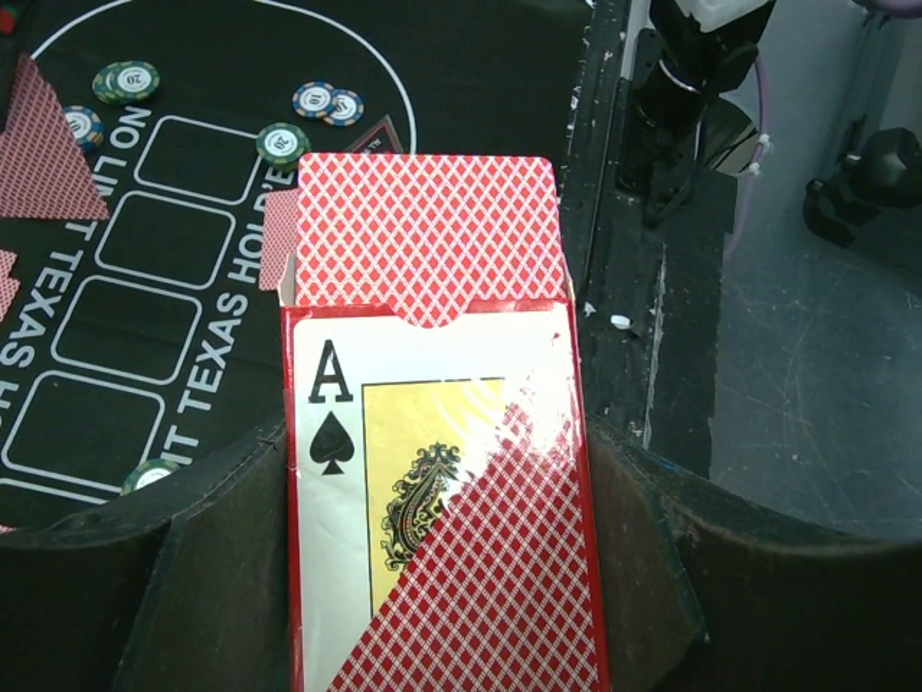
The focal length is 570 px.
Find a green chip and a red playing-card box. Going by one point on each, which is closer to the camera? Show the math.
Green chip: at (283, 143), depth ≈ 46.9 cm
Red playing-card box: at (424, 289), depth ≈ 12.8 cm
Depths: 12.8 < 46.9
Answer: red playing-card box
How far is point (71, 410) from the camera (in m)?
0.400
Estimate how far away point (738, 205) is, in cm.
52.9
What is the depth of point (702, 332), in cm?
48.1
